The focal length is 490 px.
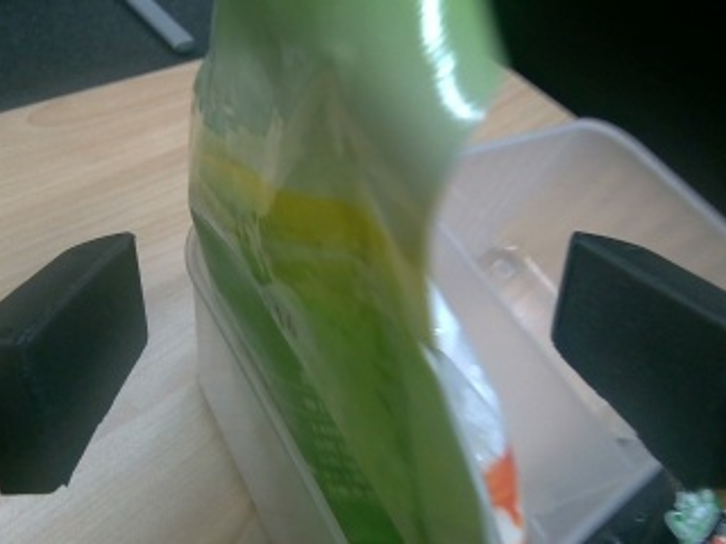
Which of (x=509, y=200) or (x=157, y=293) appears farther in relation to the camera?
(x=509, y=200)

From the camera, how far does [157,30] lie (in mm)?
1354

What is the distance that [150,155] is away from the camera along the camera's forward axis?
0.276 meters

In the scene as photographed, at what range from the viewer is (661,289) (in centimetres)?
7.7

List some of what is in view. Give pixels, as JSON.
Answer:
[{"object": "green snack bag", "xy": [336, 261]}]

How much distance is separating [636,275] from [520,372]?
20.4 cm

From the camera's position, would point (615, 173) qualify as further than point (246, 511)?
Yes

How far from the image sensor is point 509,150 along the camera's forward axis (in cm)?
23.7

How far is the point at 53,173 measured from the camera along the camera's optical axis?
24.5cm

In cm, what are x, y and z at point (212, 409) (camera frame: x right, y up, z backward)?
(-6.5, -5.9, -20.5)

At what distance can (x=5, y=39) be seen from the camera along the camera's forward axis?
1.167 m

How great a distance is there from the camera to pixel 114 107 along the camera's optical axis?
0.943ft

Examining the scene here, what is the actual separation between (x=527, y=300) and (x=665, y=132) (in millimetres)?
422

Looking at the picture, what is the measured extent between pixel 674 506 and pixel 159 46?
152.2 centimetres

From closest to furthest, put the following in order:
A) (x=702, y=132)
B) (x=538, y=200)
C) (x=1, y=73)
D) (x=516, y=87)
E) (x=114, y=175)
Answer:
(x=114, y=175) → (x=538, y=200) → (x=516, y=87) → (x=702, y=132) → (x=1, y=73)

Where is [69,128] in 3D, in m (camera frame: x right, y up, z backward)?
(-0.169, 0.083, -0.267)

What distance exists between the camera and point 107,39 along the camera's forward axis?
4.231 feet

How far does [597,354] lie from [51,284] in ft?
0.297
